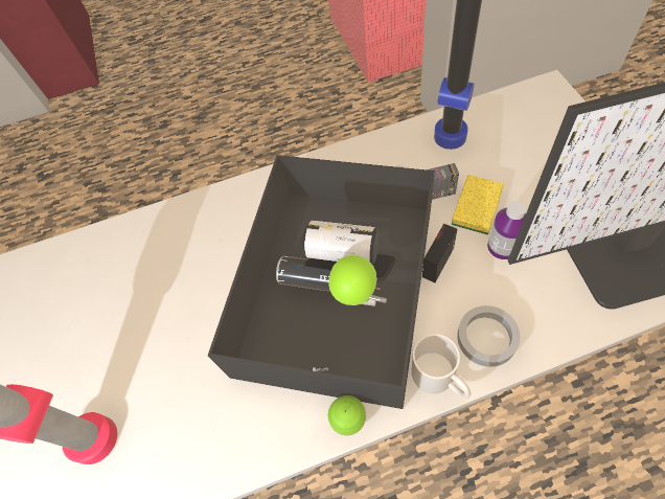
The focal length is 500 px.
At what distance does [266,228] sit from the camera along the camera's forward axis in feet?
3.08

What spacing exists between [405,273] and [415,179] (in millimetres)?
176

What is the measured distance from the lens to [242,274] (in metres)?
0.85

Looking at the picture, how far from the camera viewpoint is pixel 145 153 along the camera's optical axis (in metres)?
2.04

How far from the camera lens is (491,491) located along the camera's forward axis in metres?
1.29

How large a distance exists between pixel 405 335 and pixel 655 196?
440 millimetres

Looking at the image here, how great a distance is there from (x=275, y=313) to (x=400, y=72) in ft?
5.03

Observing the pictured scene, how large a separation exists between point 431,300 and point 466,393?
0.643 ft

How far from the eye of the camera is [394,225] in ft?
3.24

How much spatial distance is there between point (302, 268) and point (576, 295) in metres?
0.49

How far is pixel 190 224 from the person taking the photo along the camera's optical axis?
104.6 cm

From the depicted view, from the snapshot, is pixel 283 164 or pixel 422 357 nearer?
pixel 422 357

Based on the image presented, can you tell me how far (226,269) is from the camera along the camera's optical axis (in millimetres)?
982

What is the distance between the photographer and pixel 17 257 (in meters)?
1.05

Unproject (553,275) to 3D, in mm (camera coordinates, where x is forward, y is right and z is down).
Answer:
(898, 404, 48)

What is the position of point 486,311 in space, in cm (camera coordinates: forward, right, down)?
(85.3, 26.6, 10.6)

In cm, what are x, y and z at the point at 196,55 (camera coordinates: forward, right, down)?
(231.5, -62.3, -88.6)

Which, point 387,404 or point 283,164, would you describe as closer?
point 387,404

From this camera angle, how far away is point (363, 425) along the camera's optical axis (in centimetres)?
77.7

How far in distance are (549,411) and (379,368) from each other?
782mm
